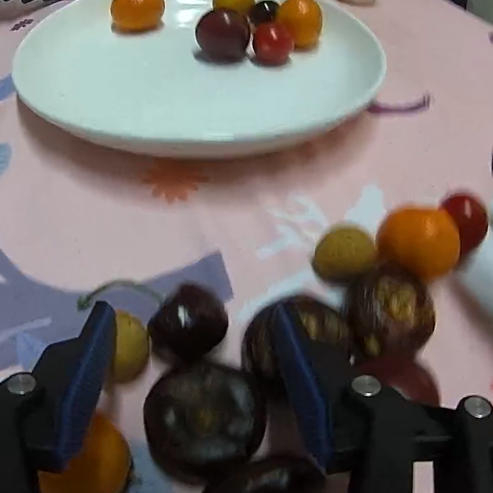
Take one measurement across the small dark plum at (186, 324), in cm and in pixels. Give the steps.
Physical size ≈ 2.4 cm
Endpoints: (164, 300), (211, 351)
Size in the image = √((211 − 164)² + (351 − 300)²) = 69 px
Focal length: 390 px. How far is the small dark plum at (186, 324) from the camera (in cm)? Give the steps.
Distance from the camera = focal length × physical size ÷ size in the image = 390 × 2.4 ÷ 69 = 13.6 cm
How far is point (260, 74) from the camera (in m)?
0.259
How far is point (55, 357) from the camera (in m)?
0.089
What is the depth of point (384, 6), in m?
0.378
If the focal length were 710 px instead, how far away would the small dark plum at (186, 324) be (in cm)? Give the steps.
Distance from the camera = focal length × physical size ÷ size in the image = 710 × 2.4 ÷ 69 = 24.7 cm
